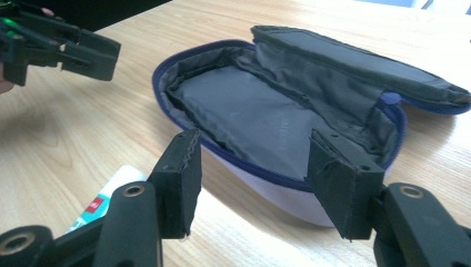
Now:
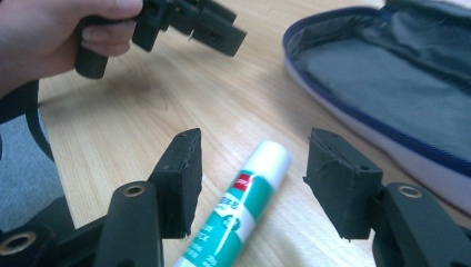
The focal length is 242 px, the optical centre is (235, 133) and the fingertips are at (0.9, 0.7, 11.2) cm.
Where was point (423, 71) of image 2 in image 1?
[276, 90]
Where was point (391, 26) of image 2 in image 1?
[256, 53]
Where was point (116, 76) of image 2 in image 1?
[12, 118]
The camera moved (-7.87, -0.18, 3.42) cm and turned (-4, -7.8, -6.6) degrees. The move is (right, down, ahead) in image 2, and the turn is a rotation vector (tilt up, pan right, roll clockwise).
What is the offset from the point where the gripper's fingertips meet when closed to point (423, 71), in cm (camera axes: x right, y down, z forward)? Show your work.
Match in image 1: (276, 90)
Lens distortion: small
Corrected for the turn = (276, 90) rotated by (4, 7.8, 6.6) degrees = (318, 78)
Disparity in x = 318 - 423 = -105 px
Pixels from centre = 318 - 235 = 83 px
Depth = (focal length * move right - pixels from centre * move ahead) / disparity = (242 * (-7.87) - 83 * 3.42) / (-105) = (-1904.54 - 283.86) / (-105) = -2188.4 / (-105) = 20.8 cm
Right of the camera: about 16.4 cm
Down from the camera: about -5.3 cm
From the fingertips = (right, down, depth) - fingertips = (16.4, -5.3, 20.8) - (0.9, 0.7, 11.2) = (15.5, -6.0, 9.6) cm
Between the fingers? no
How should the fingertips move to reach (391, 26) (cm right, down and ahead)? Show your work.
Match in image 1: (256, 53)
Lens distortion: small
Corrected for the turn = (256, 53) rotated by (4, 7.8, 6.6) degrees = (301, 37)
Disparity in x = 301 - 391 = -90 px
Pixels from centre = 301 - 235 = 66 px
Depth = (focal length * move right - pixels from centre * move ahead) / disparity = (242 * (-7.87) - 66 * 3.42) / (-90) = (-1904.54 - 225.72) / (-90) = -2130.26 / (-90) = 23.7 cm
Right of the camera: about 15.5 cm
Down from the camera: about -10.6 cm
From the fingertips = (right, down, depth) - fingertips = (15.5, -10.6, 23.7) - (0.9, 0.7, 11.2) = (14.6, -11.3, 12.5) cm
Between the fingers? no
